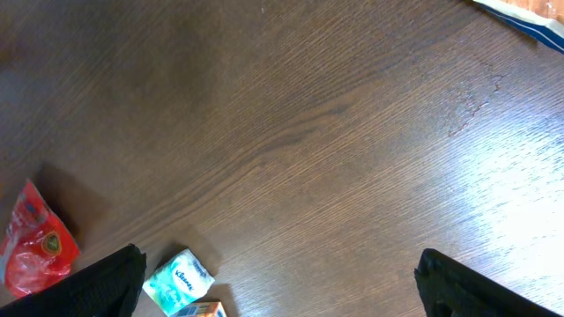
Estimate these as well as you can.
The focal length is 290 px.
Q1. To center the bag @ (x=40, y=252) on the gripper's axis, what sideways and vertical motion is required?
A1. It's 29.0 cm left and 17.5 cm down.

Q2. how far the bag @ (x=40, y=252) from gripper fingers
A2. I'd put it at 38.8 cm.

